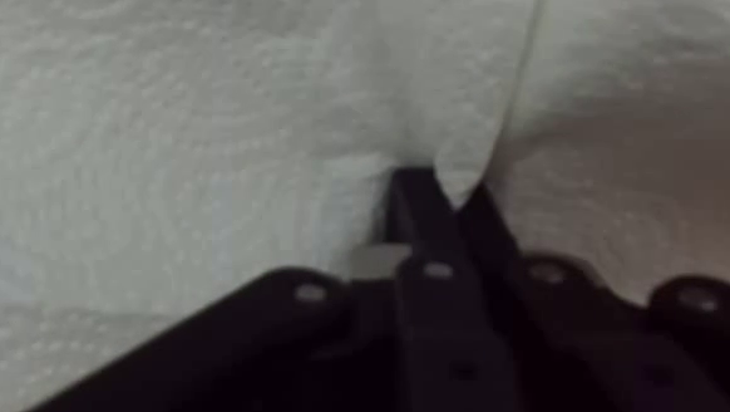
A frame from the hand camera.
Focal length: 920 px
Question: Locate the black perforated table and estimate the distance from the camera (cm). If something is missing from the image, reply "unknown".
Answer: unknown

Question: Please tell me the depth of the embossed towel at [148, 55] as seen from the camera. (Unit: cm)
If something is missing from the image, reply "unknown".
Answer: 15 cm

